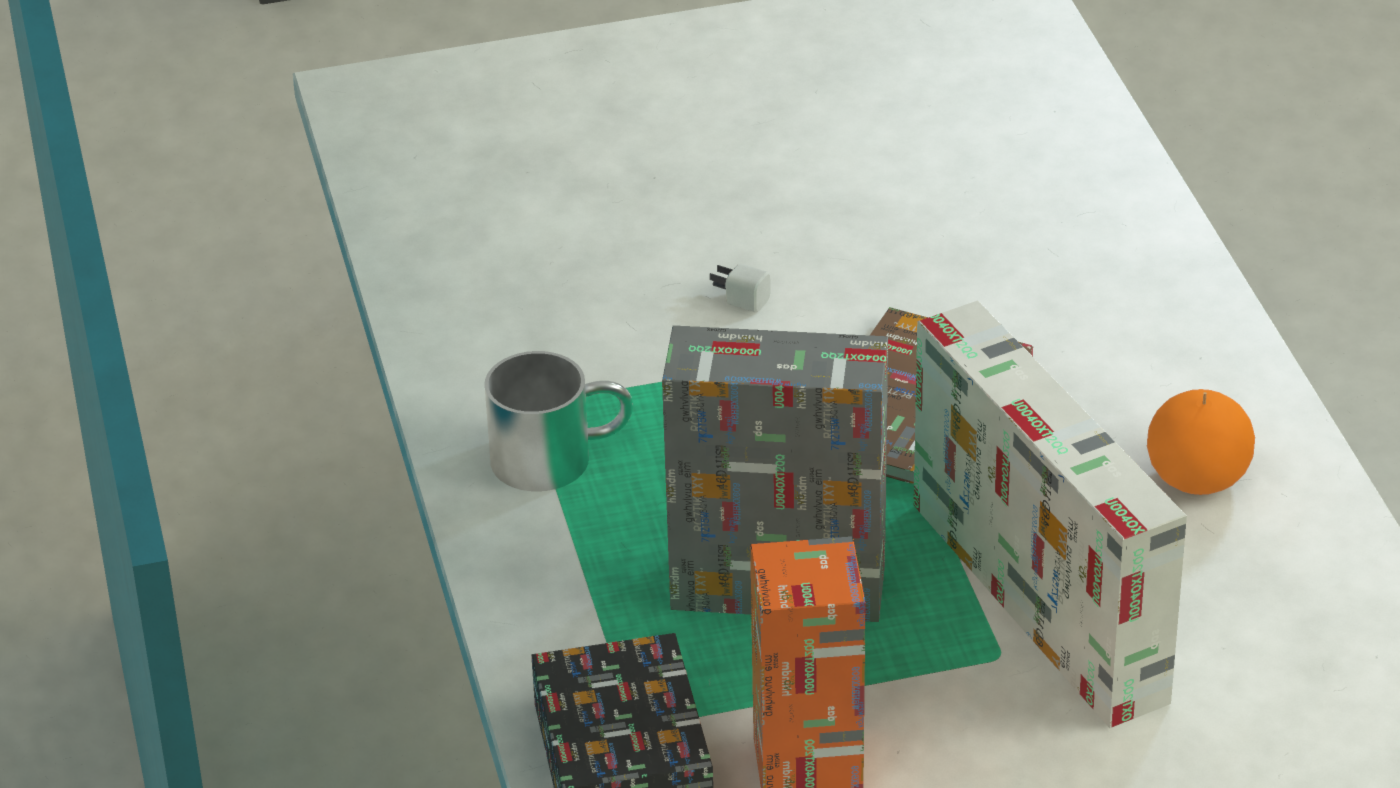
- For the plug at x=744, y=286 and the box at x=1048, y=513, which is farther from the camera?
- When the plug at x=744, y=286 and the box at x=1048, y=513 are compared by camera distance, the farther is the plug.
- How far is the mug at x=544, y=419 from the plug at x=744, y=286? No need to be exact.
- Measured in 3D, the distance from the mug at x=544, y=419 to the plug at x=744, y=286 is 0.3 m.
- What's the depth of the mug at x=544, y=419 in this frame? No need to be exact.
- The mug at x=544, y=419 sits 2.7 m from the camera.
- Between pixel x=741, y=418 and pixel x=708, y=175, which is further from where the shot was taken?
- Of pixel x=708, y=175 and pixel x=741, y=418, the more distant from the viewpoint is pixel x=708, y=175.
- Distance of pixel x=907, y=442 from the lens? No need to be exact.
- The z-distance from the camera to pixel x=907, y=442 is 2.8 m.
